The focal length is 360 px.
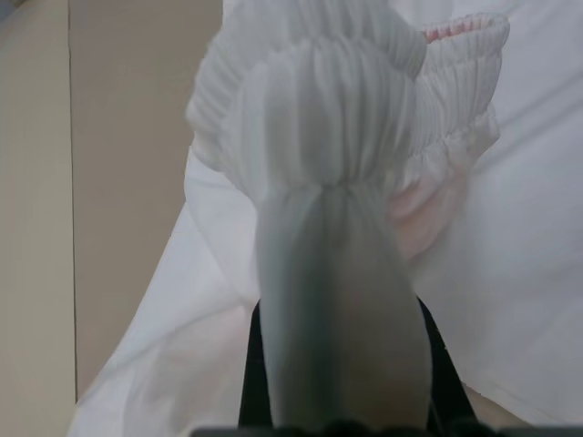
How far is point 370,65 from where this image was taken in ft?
0.281

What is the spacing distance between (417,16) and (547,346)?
17.6 cm

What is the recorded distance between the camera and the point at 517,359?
0.136 m

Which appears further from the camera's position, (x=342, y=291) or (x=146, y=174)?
(x=146, y=174)

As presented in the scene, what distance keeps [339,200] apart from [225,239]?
0.280 ft

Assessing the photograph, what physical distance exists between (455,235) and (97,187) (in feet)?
0.871

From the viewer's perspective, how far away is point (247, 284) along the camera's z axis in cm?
14.8

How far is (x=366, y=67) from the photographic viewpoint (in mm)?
85

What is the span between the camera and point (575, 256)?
139mm

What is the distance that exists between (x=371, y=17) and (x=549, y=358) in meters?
0.136

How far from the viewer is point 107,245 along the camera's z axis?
0.259 m

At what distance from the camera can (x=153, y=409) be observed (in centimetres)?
16.1

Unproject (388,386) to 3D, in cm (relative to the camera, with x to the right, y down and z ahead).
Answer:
(1.9, 3.3, 7.0)

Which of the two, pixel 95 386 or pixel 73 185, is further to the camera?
pixel 73 185

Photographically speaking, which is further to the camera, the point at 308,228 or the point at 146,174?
the point at 146,174

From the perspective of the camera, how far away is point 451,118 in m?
0.111

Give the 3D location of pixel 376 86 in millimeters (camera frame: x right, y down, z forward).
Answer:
(21, -32, 86)

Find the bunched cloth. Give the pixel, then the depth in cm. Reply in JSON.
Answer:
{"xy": [329, 181], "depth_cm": 8.2}
